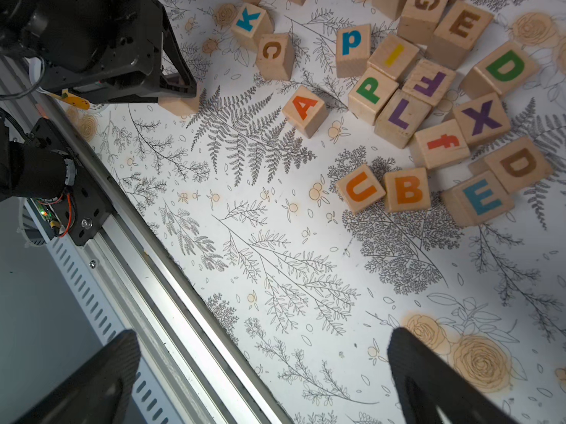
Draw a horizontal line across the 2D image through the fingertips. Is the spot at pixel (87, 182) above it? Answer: Yes
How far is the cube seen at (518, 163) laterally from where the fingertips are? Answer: Right by 179 mm
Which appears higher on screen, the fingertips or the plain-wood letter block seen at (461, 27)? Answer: The plain-wood letter block seen at (461, 27)
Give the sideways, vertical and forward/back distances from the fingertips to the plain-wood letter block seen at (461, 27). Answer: Right by 155 mm / up by 109 mm / forward by 173 mm
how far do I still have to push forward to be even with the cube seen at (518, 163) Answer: Approx. 109 mm
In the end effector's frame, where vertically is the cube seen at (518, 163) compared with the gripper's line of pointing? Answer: Up by 27 mm
